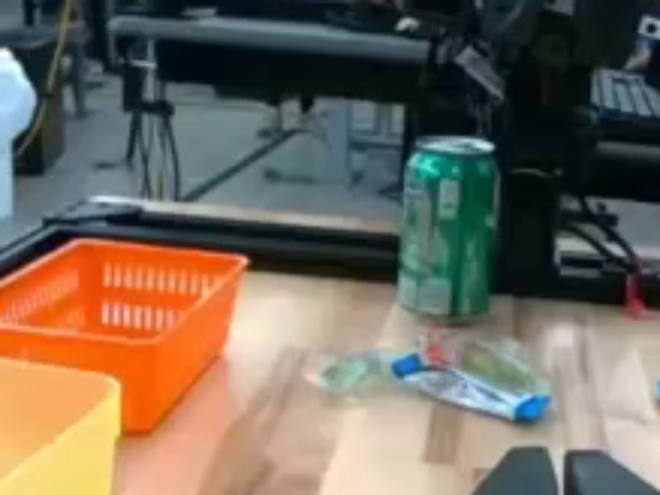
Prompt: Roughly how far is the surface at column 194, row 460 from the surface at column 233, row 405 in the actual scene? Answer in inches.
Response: I get 2.5in.

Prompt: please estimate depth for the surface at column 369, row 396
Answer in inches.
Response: About 21.7in.

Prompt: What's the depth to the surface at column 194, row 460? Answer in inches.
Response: 19.0in from the camera.

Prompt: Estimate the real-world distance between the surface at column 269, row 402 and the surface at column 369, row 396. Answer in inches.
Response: roughly 2.2in

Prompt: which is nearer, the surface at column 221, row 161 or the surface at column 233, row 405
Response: The surface at column 233, row 405, I think.

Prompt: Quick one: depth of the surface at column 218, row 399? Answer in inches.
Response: I'd estimate 21.7in.

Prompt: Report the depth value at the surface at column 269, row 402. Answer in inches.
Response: About 21.5in from the camera.

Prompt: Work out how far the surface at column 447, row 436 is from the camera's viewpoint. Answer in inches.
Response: Approximately 20.0in.

